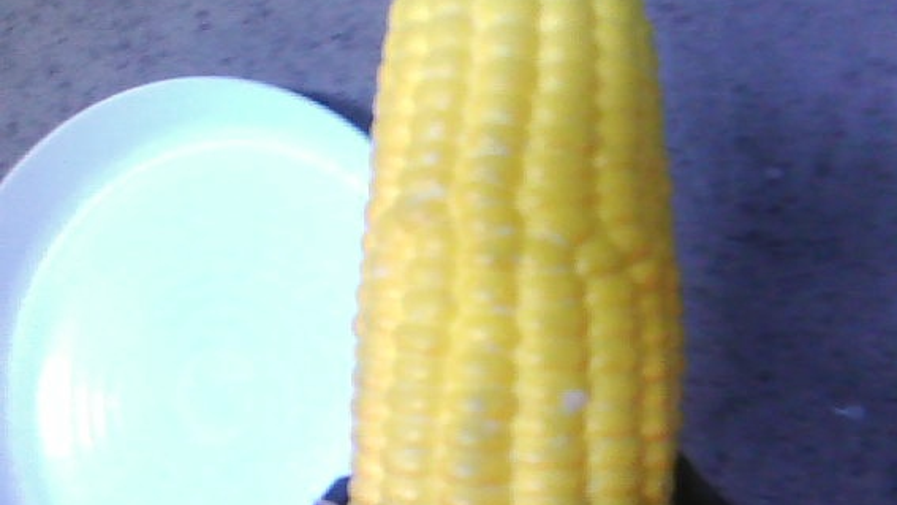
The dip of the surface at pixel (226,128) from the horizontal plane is 42 degrees.
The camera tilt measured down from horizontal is 66 degrees.
